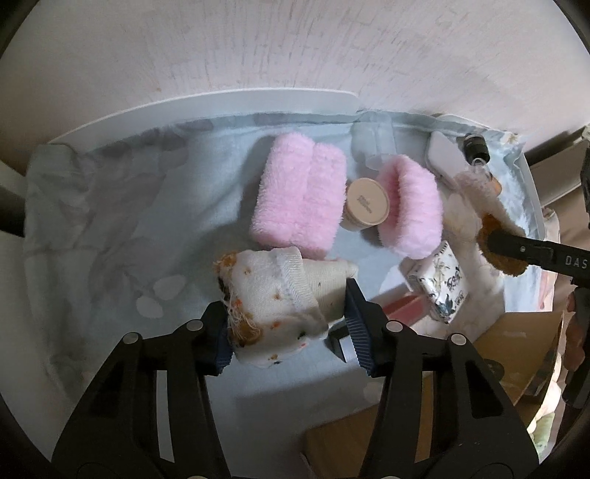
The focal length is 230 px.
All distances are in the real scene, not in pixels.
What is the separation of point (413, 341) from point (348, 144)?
0.574 feet

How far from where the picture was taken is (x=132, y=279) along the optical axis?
0.426ft

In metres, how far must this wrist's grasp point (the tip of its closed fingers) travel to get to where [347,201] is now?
0.079

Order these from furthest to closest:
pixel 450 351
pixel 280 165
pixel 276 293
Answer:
pixel 280 165
pixel 276 293
pixel 450 351

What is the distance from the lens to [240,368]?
0.454 ft

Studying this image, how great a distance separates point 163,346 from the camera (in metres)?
0.070

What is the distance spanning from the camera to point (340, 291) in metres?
0.108

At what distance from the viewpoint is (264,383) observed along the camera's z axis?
0.139m

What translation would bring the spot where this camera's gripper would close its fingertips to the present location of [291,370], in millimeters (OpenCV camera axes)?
(-2, 56, 15)

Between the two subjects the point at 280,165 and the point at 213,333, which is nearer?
the point at 213,333

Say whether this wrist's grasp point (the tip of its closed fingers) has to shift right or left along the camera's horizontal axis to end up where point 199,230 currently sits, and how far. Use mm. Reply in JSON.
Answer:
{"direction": "left", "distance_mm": 67}

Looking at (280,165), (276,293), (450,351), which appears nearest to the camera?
(450,351)

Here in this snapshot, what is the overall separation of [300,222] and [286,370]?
0.340 ft

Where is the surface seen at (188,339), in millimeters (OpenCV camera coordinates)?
(-38, 34, 71)

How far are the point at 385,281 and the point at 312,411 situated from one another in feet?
0.394

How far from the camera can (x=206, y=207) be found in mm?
155

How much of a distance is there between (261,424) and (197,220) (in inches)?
6.34

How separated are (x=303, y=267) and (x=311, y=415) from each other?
129 millimetres

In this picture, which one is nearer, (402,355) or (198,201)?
(402,355)

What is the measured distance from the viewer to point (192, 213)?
15.2cm

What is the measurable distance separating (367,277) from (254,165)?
0.412ft

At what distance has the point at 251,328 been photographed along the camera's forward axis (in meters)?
0.090

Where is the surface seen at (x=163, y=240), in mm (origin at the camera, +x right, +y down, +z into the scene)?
(-92, -2, 142)

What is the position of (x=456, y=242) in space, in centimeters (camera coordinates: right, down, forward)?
(17.8, -0.2, 20.4)

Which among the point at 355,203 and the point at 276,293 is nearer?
the point at 276,293

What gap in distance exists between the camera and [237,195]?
0.533 feet

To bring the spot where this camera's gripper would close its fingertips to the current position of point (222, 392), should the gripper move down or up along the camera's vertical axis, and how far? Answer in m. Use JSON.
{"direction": "down", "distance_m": 0.071}
